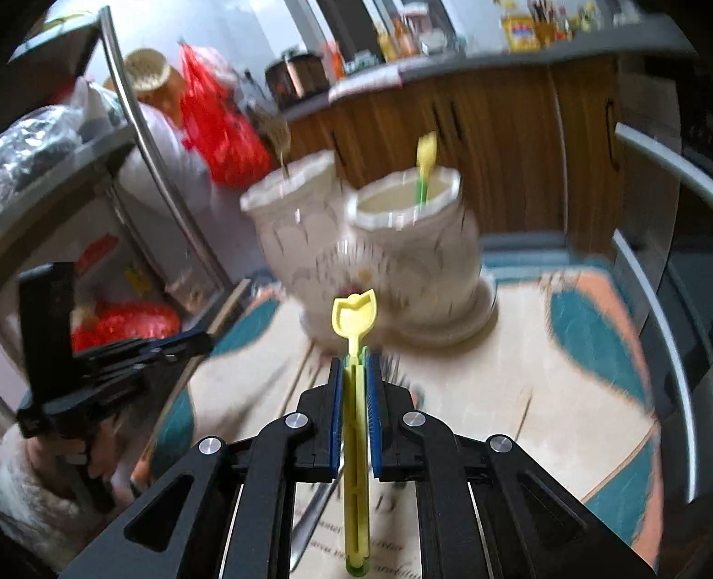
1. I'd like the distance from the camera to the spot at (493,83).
The camera is 653 millimetres from the spot at (493,83).
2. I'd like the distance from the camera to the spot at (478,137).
The camera is 802 millimetres from the spot at (478,137).
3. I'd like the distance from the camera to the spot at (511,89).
The camera is 640 millimetres from the spot at (511,89).
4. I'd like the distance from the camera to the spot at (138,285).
The camera is 563 millimetres from the spot at (138,285).
